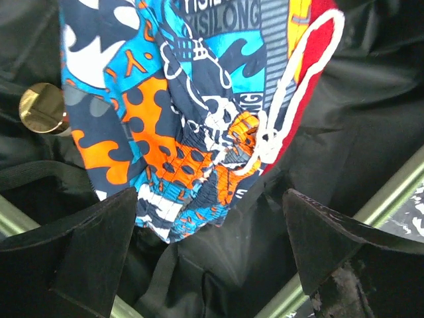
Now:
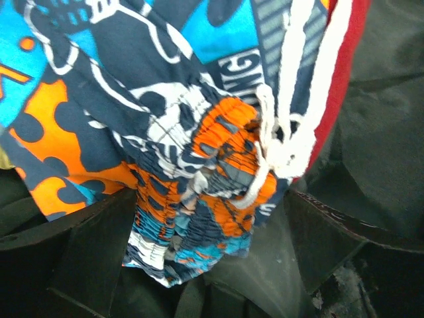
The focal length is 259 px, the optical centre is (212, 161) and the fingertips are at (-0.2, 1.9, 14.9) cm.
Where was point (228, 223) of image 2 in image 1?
[223, 191]
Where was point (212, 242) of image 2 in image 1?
[210, 204]
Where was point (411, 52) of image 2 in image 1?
[333, 117]
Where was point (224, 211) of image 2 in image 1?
[225, 180]
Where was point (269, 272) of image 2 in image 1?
[228, 246]
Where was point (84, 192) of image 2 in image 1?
[135, 153]
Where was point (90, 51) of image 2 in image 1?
[187, 72]
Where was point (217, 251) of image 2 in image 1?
[210, 213]
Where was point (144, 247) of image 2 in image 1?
[164, 205]
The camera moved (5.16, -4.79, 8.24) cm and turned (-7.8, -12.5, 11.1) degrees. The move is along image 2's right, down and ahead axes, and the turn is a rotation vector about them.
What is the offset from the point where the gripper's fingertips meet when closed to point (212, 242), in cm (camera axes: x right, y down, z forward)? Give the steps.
Match in image 1: (210, 204)
Lens distortion: small
Without the rotation = (210, 204) rotated by (7.8, 12.5, -11.1) degrees = (272, 163)
Shift in y = 163 − 242 = -79 px
Pixels from centre = 163 − 161 = 2 px
Depth = (focal length × move down − pixels from centre × move ahead) / shift = (259 × (-4.79) − 2 × 8.24) / (-79) = (-1240.61 − 16.48) / (-79) = -1257.09 / (-79) = 15.9 cm
Right of the camera = (x − centre x) × depth / focal length = (212 − 212) × 15.9 / 259 = 0.0 cm
Down from the camera = (y − centre y) × depth / focal length = (242 − 161) × 15.9 / 259 = 5.0 cm
Offset = (right, down, depth) − fingertips = (0.0, 5.0, 15.9) − (-0.2, 1.9, 14.9) = (0.2, 3.1, 1.0) cm
Is that point where the fingertips would close? no
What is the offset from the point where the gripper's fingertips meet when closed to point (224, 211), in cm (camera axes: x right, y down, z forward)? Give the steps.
Match in image 1: (225, 180)
Lens distortion: small
Without the rotation = (225, 180) rotated by (7.8, 12.5, -11.1) degrees = (283, 136)
Shift in y = 136 − 211 = -75 px
Pixels from centre = 136 − 161 = -25 px
Depth = (focal length × move down − pixels from centre × move ahead) / shift = (259 × (-4.79) − (-25) × 8.24) / (-75) = (-1240.61 − (-206)) / (-75) = -1034.61 / (-75) = 13.8 cm
Right of the camera = (x − centre x) × depth / focal length = (224 − 212) × 13.8 / 259 = 0.6 cm
Down from the camera = (y − centre y) × depth / focal length = (211 − 161) × 13.8 / 259 = 2.7 cm
Offset = (right, down, depth) − fingertips = (0.6, 2.7, 13.8) − (-0.2, 1.9, 14.9) = (0.8, 0.8, -1.1) cm
Is that point where the fingertips would close? yes
